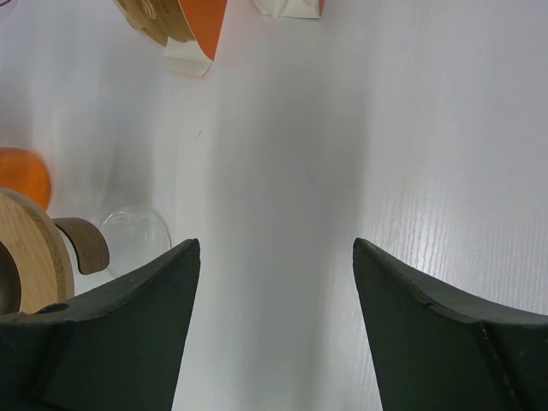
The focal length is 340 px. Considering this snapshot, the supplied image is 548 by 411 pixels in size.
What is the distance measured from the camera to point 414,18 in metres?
0.268

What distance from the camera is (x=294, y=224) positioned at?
29.6cm

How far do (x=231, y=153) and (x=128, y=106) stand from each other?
0.120 metres

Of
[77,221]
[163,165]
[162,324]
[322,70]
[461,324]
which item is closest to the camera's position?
[461,324]

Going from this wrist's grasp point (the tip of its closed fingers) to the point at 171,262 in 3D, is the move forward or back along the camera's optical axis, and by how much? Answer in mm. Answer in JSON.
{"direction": "back", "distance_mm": 38}

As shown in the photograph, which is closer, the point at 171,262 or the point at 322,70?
the point at 171,262

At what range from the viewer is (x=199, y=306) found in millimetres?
321

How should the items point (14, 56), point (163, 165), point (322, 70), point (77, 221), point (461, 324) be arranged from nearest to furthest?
point (461, 324) → point (77, 221) → point (322, 70) → point (163, 165) → point (14, 56)

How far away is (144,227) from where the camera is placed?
1.087 feet

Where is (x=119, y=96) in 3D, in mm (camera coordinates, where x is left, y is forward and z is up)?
(159, 334, 112)

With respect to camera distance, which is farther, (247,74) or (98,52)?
(98,52)

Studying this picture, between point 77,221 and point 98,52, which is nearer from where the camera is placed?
point 77,221

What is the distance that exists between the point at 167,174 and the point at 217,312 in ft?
0.464

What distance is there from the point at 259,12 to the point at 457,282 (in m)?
0.286

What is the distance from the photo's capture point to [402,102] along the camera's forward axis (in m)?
0.272

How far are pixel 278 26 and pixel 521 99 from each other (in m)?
0.205

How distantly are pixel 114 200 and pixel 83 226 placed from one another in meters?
0.095

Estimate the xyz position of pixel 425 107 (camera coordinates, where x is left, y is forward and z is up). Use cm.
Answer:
(-11.9, 26.8, 8.1)

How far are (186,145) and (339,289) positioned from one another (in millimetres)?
193

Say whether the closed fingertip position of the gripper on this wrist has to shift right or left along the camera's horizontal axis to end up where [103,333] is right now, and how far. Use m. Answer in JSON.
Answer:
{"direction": "left", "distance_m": 0.035}

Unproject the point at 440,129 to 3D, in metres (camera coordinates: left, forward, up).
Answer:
(-0.130, 0.266, 0.062)

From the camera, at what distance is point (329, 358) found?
29.3cm

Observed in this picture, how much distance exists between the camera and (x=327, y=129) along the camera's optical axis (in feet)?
0.941

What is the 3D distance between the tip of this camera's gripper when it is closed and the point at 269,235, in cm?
15.3

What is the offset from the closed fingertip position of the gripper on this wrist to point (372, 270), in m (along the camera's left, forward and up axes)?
(-0.035, -0.029, -0.006)

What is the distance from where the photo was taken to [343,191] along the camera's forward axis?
0.936ft

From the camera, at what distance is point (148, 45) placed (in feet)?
1.064
